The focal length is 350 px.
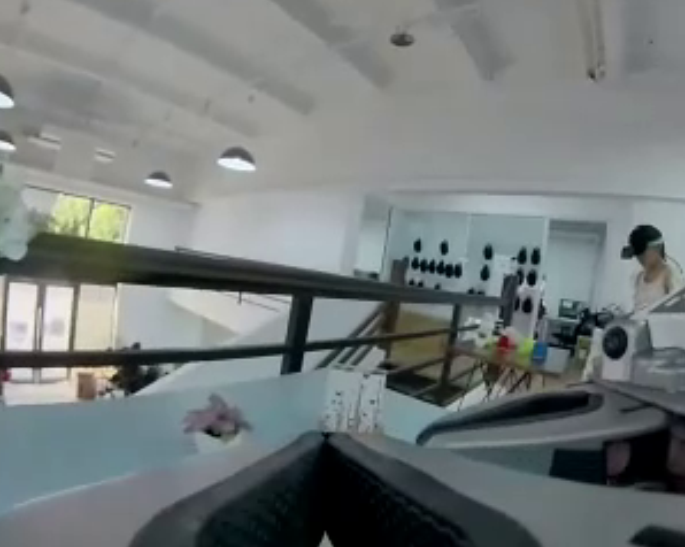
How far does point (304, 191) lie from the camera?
517.4cm

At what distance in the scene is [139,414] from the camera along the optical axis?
1.595ft

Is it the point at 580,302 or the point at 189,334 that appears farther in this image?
the point at 189,334

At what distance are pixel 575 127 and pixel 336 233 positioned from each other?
10.426 feet

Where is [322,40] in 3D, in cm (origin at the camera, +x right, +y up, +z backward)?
(-19.5, 259.2, -337.8)

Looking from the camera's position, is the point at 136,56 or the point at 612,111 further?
the point at 136,56

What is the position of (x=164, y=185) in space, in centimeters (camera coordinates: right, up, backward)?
(-333.7, 165.5, -590.2)

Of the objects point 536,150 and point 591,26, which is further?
point 536,150

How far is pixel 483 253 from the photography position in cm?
522.3

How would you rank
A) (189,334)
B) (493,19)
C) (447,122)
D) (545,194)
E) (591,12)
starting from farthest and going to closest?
(189,334) → (447,122) → (545,194) → (493,19) → (591,12)

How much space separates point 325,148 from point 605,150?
357.5 centimetres

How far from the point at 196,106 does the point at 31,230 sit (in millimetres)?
5598

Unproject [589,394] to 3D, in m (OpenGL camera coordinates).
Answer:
(0.135, -0.066, -0.163)

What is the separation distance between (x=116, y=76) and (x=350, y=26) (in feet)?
10.726

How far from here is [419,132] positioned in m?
4.081

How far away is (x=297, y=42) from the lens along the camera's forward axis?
11.680 feet

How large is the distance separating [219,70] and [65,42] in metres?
2.111

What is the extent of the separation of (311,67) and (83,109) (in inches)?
151.72

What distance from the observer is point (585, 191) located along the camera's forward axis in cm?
295.8

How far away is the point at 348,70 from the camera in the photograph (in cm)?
400.5

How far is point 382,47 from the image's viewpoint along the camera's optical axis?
3520mm

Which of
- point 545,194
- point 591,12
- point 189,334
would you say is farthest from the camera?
point 189,334

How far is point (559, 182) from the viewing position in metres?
3.109
